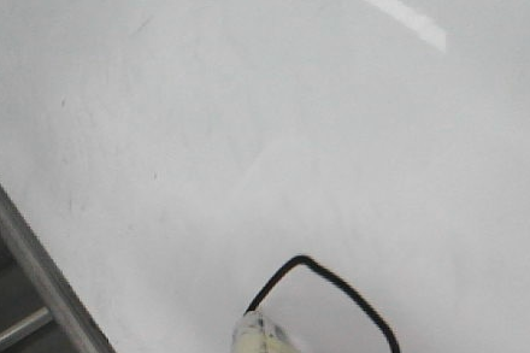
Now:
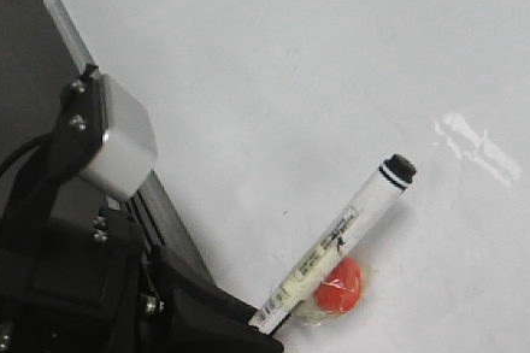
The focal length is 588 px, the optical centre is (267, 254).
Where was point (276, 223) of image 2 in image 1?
[65, 115]
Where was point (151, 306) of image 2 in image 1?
moved
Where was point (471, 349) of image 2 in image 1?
[279, 212]
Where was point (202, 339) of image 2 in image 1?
moved
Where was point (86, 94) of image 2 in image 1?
moved
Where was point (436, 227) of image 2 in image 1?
[218, 69]
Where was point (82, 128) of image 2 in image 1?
moved
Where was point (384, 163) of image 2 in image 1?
moved
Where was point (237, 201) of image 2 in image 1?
[24, 101]
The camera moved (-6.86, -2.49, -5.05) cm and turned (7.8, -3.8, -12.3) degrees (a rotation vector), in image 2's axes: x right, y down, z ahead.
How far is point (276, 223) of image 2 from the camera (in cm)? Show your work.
In image 1: (65, 115)
Lens distortion: small
Corrected for the turn = (65, 115) rotated by (-7.8, 3.8, 12.3) degrees = (136, 165)
Disparity in x = 136 - 276 = -140 px
Pixels from centre = 136 - 267 = -131 px
Depth = (focal length * move right - pixels from centre * move ahead) / disparity = (588 * (-6.86) - (-131) * (-5.05)) / (-140) = (-4033.68 - 661.55) / (-140) = -4695.23 / (-140) = 33.5 cm
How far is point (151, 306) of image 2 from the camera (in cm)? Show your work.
In image 1: it moved, so can't triangulate
Estimated depth ≈ 24.9 cm
